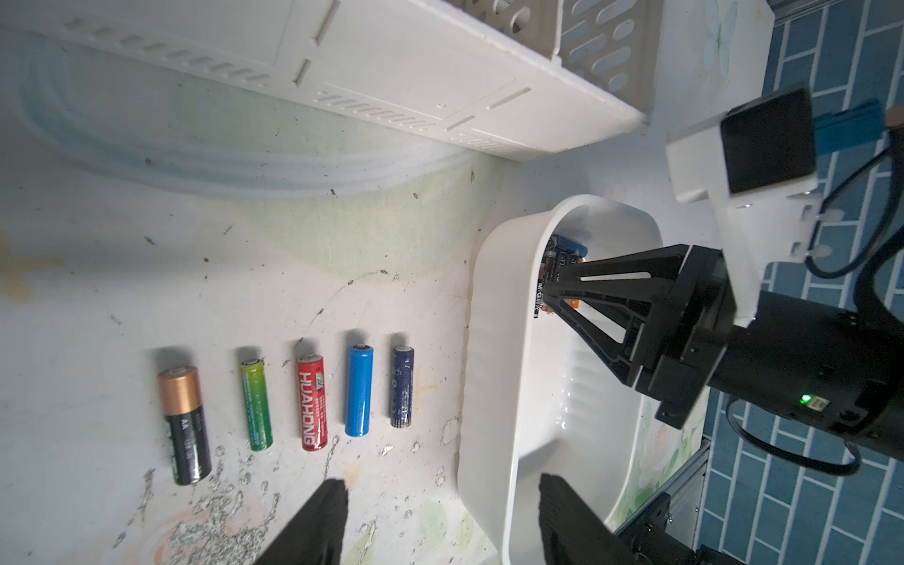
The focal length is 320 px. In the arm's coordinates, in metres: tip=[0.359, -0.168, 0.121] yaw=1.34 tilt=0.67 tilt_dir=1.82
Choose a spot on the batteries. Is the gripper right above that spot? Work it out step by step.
Batteries: pixel (311, 402)
Spot straight below the gripper: (334, 363)
Gap right in the image: about -0.016 m
Gap up in the image: about -0.013 m
Image right, in the arm's axes = (cos(yaw), sin(yaw)) = (cos(1.34), sin(1.34)) = (0.229, 0.973)
Image up, in the arm's axes = (-sin(yaw), cos(yaw)) = (-0.973, 0.229)
Move = gap right * image right + gap up * image up = -0.016 * (0.229, 0.973) + (-0.013) * (-0.973, 0.229) = (0.009, -0.019) m
Goal = tip + move = (0.359, -0.168) + (0.009, -0.019) = (0.368, -0.187) m
Distance to move = sqrt(0.009^2 + (-0.019)^2) = 0.021 m
Lined up (within 0.02 m)? 0.021 >= 0.02, so no
